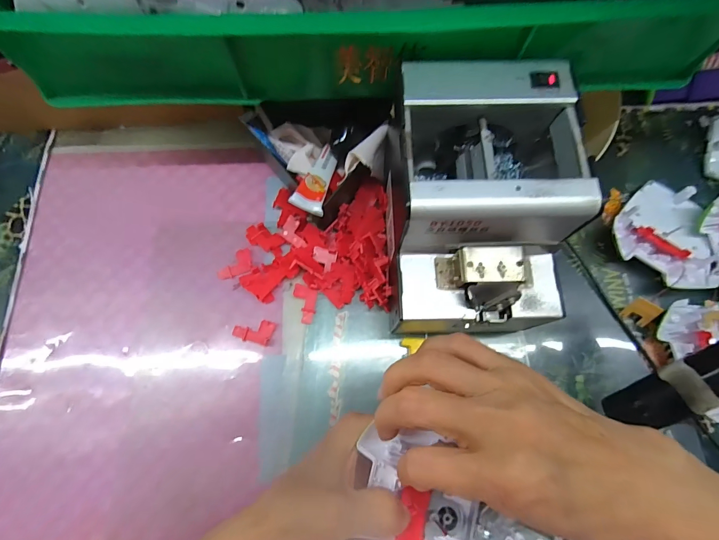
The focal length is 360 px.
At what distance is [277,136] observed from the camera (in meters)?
0.352

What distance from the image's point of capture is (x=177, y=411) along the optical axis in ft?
1.062

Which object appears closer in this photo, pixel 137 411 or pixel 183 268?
pixel 137 411

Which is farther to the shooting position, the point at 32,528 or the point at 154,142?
the point at 154,142

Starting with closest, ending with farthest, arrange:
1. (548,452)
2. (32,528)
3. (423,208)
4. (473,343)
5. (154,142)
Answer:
(548,452)
(473,343)
(423,208)
(32,528)
(154,142)

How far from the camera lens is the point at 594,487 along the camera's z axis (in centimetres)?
14.3

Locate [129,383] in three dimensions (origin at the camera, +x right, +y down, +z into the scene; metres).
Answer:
(-0.211, 0.104, 0.329)

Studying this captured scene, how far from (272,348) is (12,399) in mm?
237

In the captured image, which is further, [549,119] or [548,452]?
[549,119]

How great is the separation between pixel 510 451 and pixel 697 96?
1.734 feet

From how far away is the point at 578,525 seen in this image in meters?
0.139

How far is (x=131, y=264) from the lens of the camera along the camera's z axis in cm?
36.2

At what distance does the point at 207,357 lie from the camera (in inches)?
13.22

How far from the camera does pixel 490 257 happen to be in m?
0.256

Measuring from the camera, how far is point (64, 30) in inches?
9.63

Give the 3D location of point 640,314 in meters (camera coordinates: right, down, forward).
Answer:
(0.266, 0.042, 0.339)

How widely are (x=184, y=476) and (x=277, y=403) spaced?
0.095 meters

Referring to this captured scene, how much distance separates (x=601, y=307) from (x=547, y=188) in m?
0.194

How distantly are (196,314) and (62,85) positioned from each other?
0.212 m

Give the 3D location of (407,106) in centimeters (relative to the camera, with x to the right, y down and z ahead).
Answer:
(3.3, -11.2, 24.7)

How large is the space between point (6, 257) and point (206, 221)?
0.197 meters

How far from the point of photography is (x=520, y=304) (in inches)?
10.73

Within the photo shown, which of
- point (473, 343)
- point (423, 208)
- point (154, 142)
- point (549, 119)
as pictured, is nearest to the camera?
point (473, 343)
